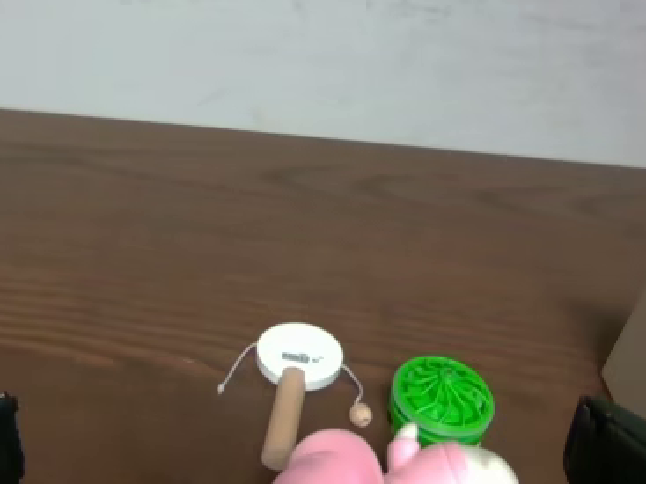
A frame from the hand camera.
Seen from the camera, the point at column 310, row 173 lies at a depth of 0.544 metres.
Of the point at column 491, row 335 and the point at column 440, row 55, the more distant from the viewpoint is the point at column 440, row 55.
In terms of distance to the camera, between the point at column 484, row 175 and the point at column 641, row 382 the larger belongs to the point at column 484, row 175.
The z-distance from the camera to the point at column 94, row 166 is 0.513 metres.
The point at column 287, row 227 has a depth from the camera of 0.459 metres.
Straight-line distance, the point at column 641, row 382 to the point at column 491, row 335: 0.089 metres.
